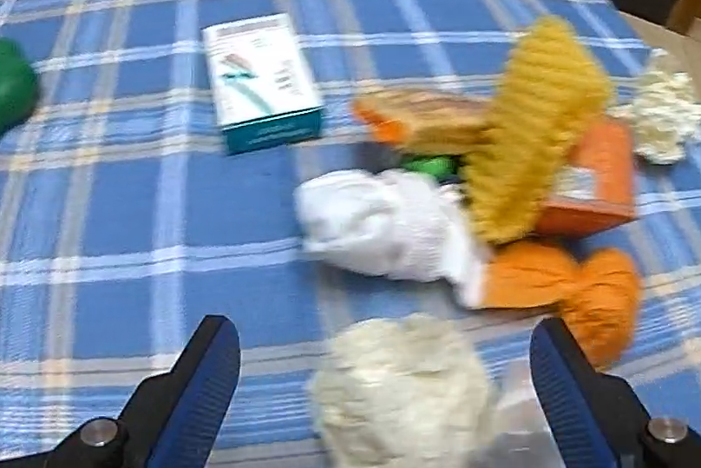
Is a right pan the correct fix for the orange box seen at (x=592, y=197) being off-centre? yes
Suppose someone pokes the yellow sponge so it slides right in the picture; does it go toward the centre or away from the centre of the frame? away from the centre
